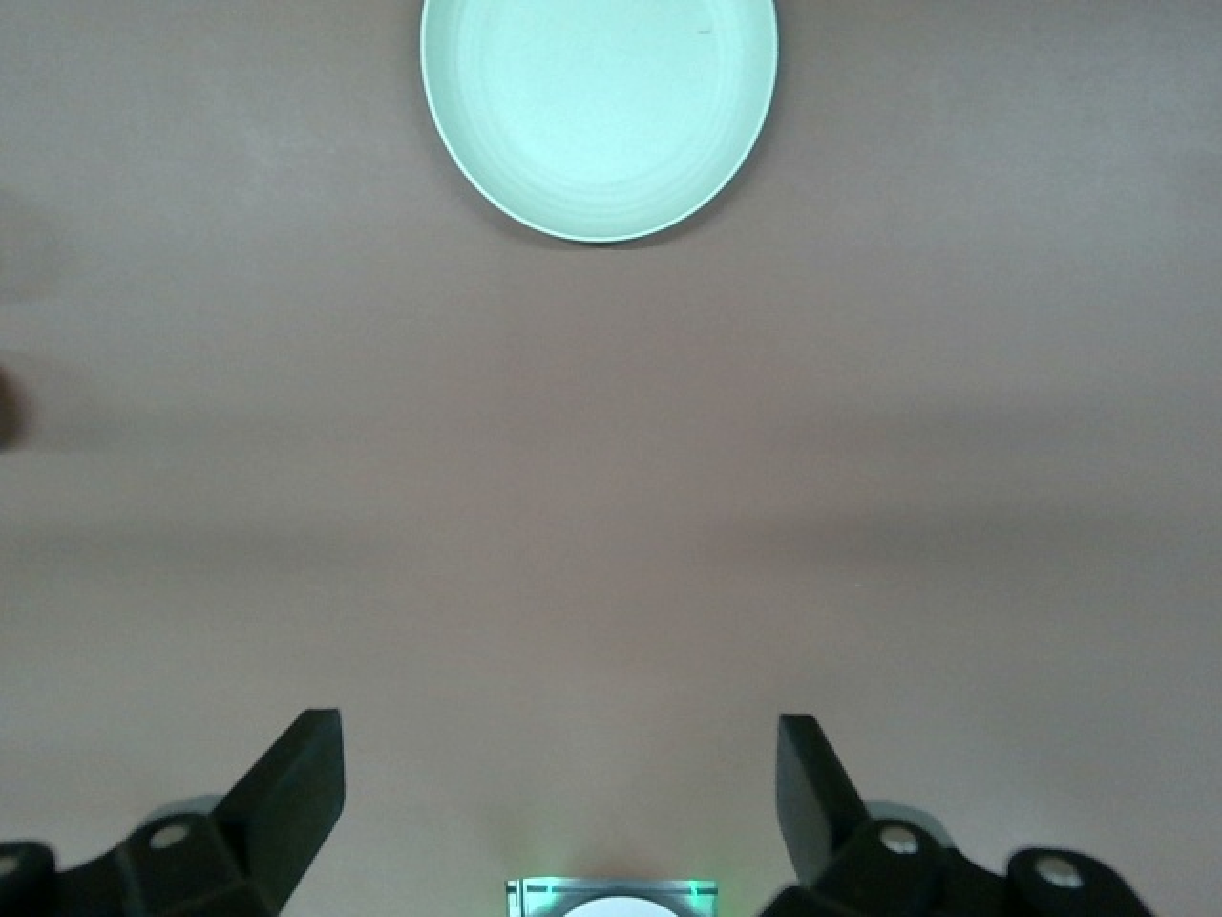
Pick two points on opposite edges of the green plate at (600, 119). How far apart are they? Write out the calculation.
True size ≈ 21.2 cm
Edge pixels: (436, 121), (762, 121)
Size in the image = 762 - 436 = 326 px
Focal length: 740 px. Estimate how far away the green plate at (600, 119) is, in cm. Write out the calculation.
Distance = focal length × true size / size in the image = 740 × 21.2 / 326 = 48.1 cm
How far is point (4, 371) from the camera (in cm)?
55.5
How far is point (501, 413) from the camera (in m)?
0.55
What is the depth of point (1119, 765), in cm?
62.1
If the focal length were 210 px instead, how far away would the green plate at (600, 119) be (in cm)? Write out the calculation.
Distance = focal length × true size / size in the image = 210 × 21.2 / 326 = 13.7 cm
